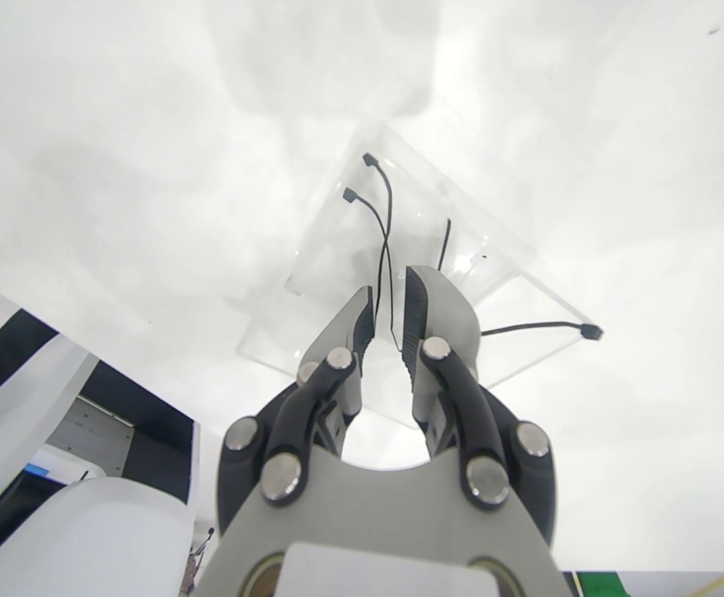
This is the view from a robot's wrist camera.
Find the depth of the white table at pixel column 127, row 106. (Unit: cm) Roughly 10.3 centimeters
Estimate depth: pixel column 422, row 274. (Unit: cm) Roughly 11.1 centimeters
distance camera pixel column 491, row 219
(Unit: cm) Roughly 10.8 centimeters
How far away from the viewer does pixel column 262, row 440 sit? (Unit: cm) Roughly 7.2 centimeters
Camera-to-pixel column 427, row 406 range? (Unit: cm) Roughly 8.3 centimeters
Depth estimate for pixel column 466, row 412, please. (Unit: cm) Roughly 6.8 centimeters
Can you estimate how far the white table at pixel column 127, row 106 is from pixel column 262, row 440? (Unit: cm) Roughly 12.5 centimeters
